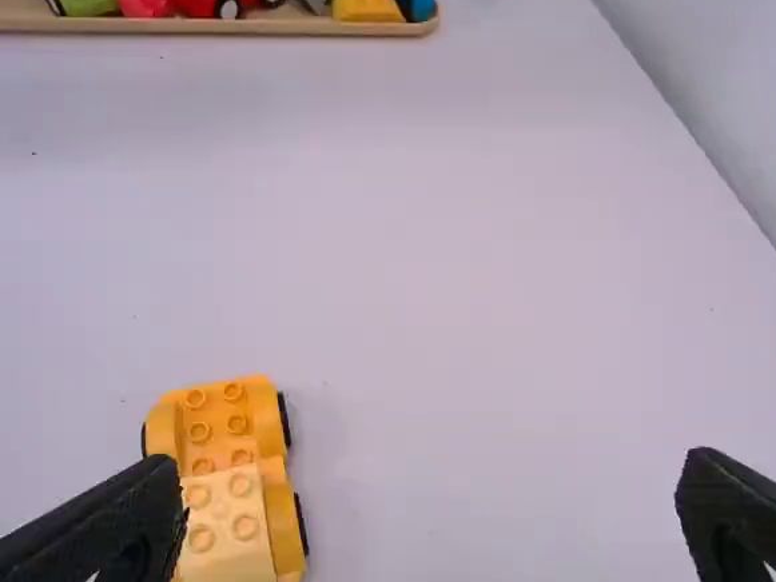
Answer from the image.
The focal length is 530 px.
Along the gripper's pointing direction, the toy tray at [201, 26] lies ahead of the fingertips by fifteen inches.
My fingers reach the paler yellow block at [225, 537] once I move three inches left, four inches down and three inches forward.
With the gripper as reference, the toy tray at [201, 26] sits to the left.
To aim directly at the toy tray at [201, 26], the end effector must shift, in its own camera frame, up.
